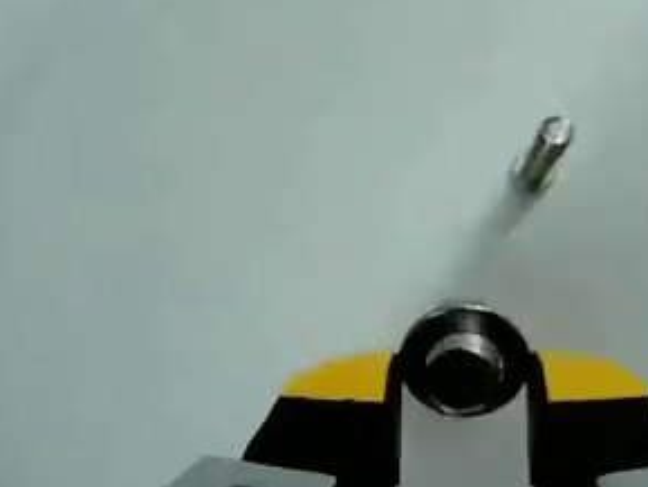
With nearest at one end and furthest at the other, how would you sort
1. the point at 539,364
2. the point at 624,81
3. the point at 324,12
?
the point at 539,364 < the point at 624,81 < the point at 324,12

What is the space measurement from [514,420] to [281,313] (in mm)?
100

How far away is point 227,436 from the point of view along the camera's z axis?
19.9 centimetres

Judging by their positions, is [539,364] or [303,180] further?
[303,180]

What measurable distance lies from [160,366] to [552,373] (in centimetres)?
17.6

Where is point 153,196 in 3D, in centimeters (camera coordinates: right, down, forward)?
(-8.2, -1.8, 21.6)

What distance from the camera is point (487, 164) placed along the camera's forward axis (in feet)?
0.560

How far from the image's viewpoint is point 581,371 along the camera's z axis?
0.286 feet

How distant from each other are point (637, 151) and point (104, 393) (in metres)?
0.273

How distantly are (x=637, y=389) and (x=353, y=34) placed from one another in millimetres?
173

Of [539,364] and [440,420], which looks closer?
[539,364]

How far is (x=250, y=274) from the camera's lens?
7.79 inches

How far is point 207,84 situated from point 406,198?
4.27 inches

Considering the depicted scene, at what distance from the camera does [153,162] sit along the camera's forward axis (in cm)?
21.7

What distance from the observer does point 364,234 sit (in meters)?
0.184

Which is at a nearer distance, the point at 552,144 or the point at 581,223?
the point at 552,144

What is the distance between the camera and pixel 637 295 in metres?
0.151

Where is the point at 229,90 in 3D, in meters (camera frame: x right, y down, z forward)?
(-0.045, -0.066, 0.207)

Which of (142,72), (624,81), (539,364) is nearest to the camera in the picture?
(539,364)

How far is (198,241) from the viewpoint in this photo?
20.6 centimetres

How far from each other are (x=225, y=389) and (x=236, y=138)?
0.355 feet

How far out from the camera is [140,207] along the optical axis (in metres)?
0.218

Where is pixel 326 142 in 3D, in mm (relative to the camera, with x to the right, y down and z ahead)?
(1, -40, 191)
